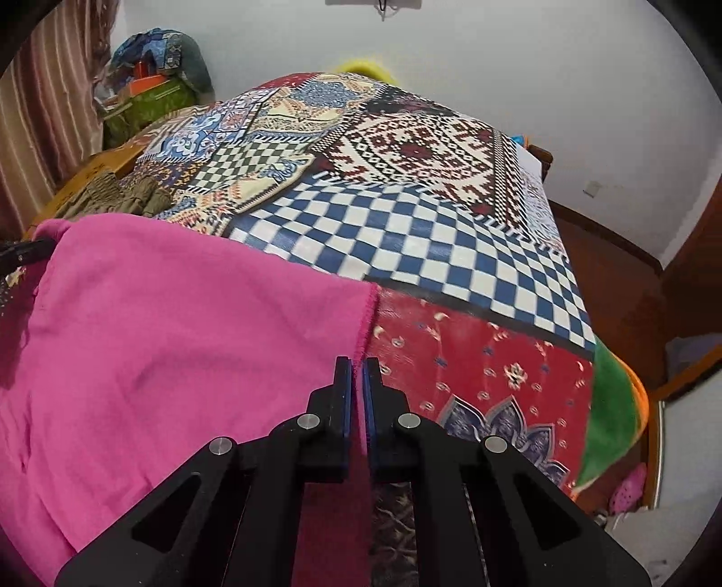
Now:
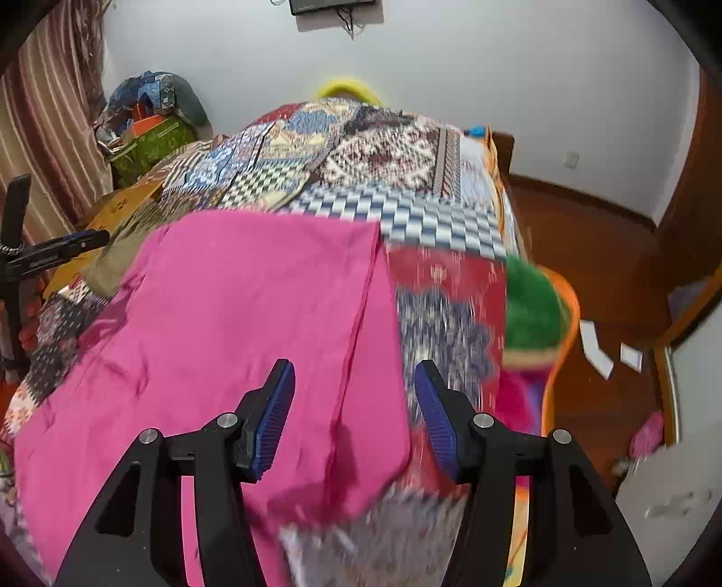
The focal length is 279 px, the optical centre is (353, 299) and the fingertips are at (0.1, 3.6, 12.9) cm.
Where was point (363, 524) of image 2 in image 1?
out of view
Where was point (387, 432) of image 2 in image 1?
out of view
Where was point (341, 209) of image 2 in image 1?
[361, 221]
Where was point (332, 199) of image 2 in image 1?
[346, 201]
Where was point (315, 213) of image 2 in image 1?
[315, 220]
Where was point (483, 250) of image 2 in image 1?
[572, 335]
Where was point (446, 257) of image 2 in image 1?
[527, 344]
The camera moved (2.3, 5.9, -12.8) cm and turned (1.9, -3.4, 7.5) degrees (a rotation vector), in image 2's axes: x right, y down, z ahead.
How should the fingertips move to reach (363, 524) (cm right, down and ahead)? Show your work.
Same point in image 1: out of view, so can't triangulate
Depth by eye ≈ 13.2 cm
Right of the camera ≈ 0.6 cm
Down from the camera ≈ 14.1 cm
From the fingertips = (right, down, depth) − fingertips = (0.6, 14.1, 13.2) − (0.1, 3.6, 12.9) = (0.5, 10.5, 0.3) cm
Would the fingertips close on that exact spot? no
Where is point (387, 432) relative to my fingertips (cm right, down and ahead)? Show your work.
Same point in image 1: out of view, so can't triangulate
Depth by eye ≈ 16.7 cm
Right of the camera ≈ 2.3 cm
Down from the camera ≈ 8.7 cm
From the fingertips = (right, down, depth) − fingertips = (2.3, 8.7, 16.7) − (0.1, 3.6, 12.9) = (2.2, 5.1, 3.8) cm
Would the fingertips close on that exact spot? no
